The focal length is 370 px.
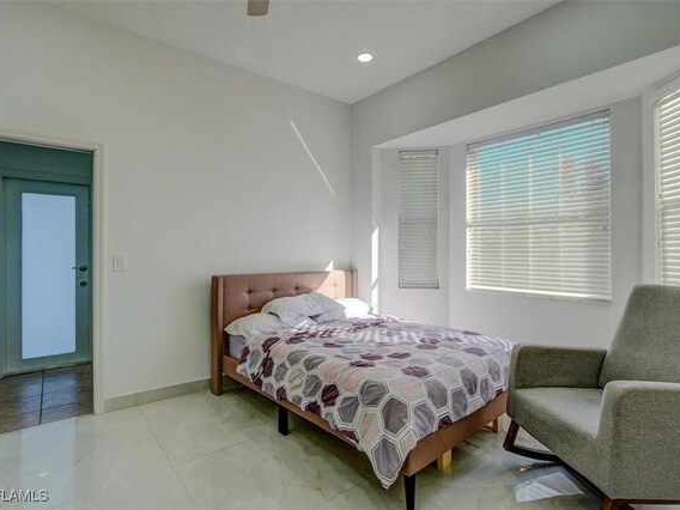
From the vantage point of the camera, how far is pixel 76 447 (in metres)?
2.36

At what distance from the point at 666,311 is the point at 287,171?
323cm

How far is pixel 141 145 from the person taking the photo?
3.02 metres

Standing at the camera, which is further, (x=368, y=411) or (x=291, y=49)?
(x=291, y=49)

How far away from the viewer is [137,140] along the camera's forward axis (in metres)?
3.00

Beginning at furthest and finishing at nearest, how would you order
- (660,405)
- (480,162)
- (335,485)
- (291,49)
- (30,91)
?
(480,162), (291,49), (30,91), (335,485), (660,405)

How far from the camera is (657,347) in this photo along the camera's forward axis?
75.9 inches

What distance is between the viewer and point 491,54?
2.95 meters

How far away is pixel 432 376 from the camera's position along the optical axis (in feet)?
6.34

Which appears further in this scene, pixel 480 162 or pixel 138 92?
pixel 480 162

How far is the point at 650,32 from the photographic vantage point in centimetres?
211

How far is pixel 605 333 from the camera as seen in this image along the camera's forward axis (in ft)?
9.34

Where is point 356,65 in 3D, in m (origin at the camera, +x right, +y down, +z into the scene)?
(0.15, -1.78, 3.43)

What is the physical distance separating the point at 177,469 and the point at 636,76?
12.4 feet

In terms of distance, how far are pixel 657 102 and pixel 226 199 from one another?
3476 mm

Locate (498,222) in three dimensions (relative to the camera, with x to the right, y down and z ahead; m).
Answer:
(1.59, -0.33, 3.64)

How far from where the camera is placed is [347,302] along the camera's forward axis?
3.72 m

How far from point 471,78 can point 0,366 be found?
5.14m

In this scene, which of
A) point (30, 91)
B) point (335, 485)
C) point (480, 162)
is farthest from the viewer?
point (480, 162)

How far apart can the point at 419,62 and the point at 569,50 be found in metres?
1.29

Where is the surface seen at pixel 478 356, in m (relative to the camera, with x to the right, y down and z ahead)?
(0.87, 0.63, 2.28)

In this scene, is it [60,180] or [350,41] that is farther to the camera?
[60,180]

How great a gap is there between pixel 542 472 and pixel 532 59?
277 cm
